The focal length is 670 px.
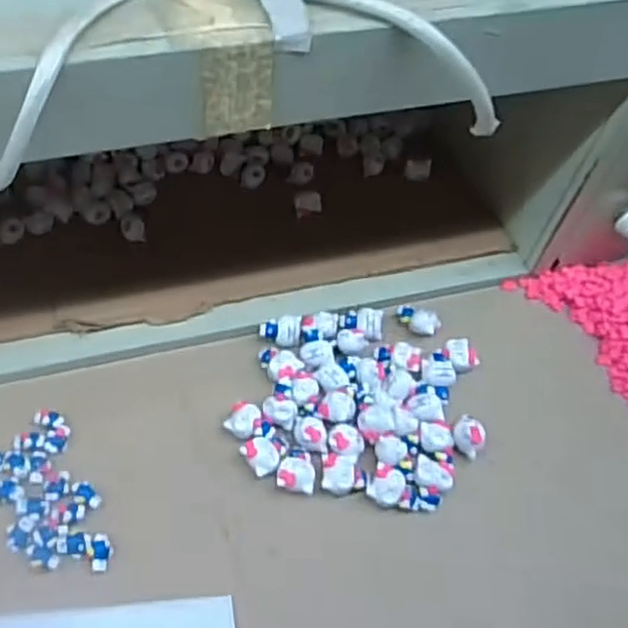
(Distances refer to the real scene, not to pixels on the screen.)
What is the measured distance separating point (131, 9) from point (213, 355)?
27.9 centimetres

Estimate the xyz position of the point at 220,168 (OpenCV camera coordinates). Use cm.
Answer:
(-9.3, -14.4, 64.3)

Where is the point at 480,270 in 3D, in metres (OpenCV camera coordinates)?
(0.143, -0.042, 0.628)

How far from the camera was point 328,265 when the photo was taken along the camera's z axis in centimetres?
61.3

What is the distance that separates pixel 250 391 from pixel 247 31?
0.909 feet

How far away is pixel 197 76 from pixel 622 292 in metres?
0.438

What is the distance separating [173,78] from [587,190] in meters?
0.366

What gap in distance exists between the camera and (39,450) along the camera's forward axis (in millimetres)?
468

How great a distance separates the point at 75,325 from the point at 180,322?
0.281ft

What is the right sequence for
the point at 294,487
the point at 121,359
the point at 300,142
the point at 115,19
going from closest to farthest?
the point at 115,19
the point at 294,487
the point at 121,359
the point at 300,142

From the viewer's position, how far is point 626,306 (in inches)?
24.21

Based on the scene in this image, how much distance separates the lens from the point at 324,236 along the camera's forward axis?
628 mm

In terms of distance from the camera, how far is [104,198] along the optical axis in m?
0.592

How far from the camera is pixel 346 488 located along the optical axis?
487 millimetres

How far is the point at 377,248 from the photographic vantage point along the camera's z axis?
0.631 m

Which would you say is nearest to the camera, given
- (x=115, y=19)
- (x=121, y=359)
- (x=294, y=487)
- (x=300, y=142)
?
(x=115, y=19)

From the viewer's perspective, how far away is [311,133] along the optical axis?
0.687m

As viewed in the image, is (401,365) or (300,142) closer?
(401,365)

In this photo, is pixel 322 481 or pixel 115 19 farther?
pixel 322 481

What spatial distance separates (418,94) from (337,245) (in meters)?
0.242

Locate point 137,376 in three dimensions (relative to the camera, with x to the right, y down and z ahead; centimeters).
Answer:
(-14.1, 4.9, 52.4)

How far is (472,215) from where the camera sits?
2.179 feet
